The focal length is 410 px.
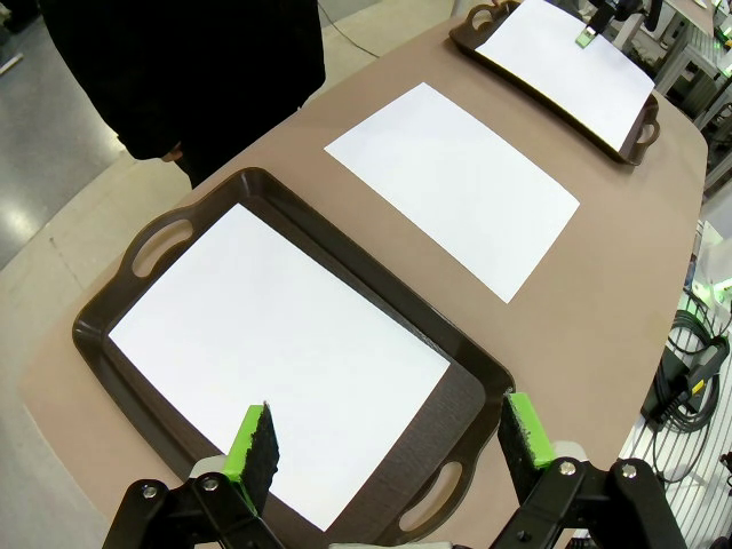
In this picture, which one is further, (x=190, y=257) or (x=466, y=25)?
(x=466, y=25)

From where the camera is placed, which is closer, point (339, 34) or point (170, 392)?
point (170, 392)

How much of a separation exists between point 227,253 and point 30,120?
204.2 centimetres

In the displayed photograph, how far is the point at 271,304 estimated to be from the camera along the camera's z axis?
417 mm

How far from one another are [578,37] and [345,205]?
0.588m

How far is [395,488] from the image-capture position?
0.361m

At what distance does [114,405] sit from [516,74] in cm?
75.5

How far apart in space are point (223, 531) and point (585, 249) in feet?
1.784

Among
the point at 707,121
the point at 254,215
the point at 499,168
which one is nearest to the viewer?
the point at 254,215

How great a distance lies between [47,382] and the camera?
354 millimetres

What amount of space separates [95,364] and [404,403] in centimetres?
31.9

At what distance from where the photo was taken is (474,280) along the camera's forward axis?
462 mm

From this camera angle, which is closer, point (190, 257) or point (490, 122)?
point (190, 257)

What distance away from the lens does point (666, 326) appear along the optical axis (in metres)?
0.474

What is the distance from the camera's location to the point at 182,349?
0.387 meters

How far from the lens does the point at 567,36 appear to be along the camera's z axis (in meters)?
0.635

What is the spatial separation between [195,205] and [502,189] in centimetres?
38.4

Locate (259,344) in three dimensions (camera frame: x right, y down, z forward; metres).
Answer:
(-0.107, 0.064, 0.400)

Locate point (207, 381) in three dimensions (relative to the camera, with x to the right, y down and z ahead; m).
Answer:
(-0.156, 0.099, 0.379)

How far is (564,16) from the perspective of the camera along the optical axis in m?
0.641

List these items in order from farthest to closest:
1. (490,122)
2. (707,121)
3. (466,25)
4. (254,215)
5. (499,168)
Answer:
1. (707,121)
2. (466,25)
3. (490,122)
4. (499,168)
5. (254,215)

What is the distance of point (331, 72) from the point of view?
188.5 cm

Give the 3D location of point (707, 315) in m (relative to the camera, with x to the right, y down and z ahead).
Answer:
(0.719, 0.073, 0.657)
